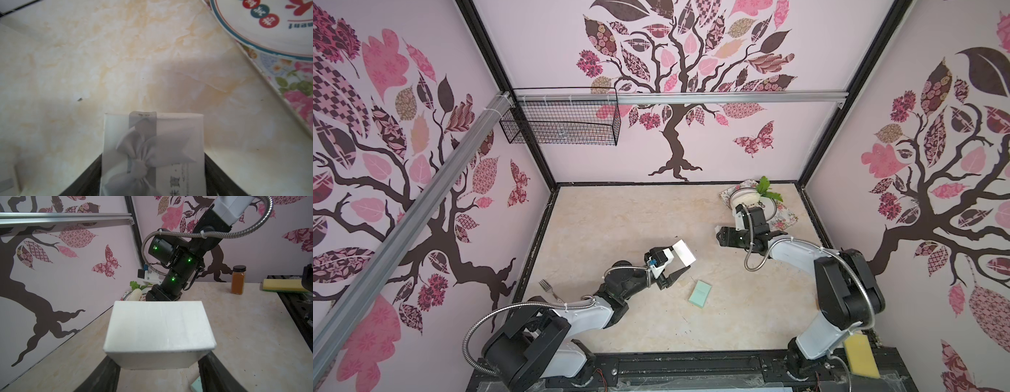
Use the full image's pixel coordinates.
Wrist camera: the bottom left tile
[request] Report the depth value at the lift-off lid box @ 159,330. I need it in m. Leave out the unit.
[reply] 0.069
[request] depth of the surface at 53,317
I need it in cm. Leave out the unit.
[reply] 43.4
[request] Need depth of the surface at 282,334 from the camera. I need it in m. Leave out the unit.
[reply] 0.289
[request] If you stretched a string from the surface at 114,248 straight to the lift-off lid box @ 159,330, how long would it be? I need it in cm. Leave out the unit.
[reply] 67.3
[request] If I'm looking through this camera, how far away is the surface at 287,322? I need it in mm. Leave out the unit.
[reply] 315
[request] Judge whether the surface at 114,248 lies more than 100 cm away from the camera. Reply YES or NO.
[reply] NO.
